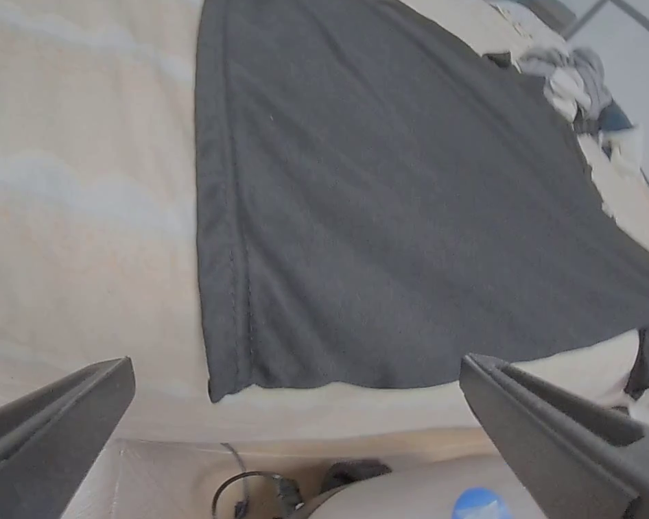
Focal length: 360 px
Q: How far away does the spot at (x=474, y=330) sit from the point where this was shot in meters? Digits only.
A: 0.177
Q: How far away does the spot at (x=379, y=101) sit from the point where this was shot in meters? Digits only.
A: 0.212
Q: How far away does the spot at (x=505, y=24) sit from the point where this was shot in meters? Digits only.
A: 1.088
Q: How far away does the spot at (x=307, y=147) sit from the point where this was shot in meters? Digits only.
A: 0.158
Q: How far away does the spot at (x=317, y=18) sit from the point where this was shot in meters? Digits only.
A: 0.224
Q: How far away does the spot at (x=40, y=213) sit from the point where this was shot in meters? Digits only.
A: 0.092
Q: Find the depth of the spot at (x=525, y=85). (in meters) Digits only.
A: 0.505
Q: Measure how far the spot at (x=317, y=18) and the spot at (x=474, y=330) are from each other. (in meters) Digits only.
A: 0.231
